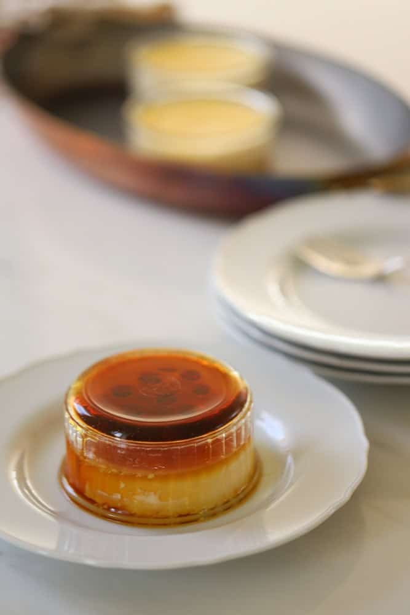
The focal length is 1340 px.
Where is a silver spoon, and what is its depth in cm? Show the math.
Pixel: (345, 260)
Opposite edges: (294, 249), (399, 270)
Span in pixels = sqrt((399 - 294)^2 + (270 - 249)^2) = 107 px
Physical span ≈ 6.1 cm
Distance from the camera = focal length * physical span / span in pixels = 1340 * 6.1 / 107 = 76.4 cm
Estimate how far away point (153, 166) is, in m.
0.853
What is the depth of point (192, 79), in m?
1.046
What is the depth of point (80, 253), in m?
0.832
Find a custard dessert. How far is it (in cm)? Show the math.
Pixel: (159, 438)
Opposite edges: (67, 443), (251, 432)
Span in pixels = sqrt((251 - 67)^2 + (443 - 432)^2) = 184 px
Physical span ≈ 7.6 cm
Distance from the camera = focal length * physical span / span in pixels = 1340 * 7.6 / 184 = 55.3 cm
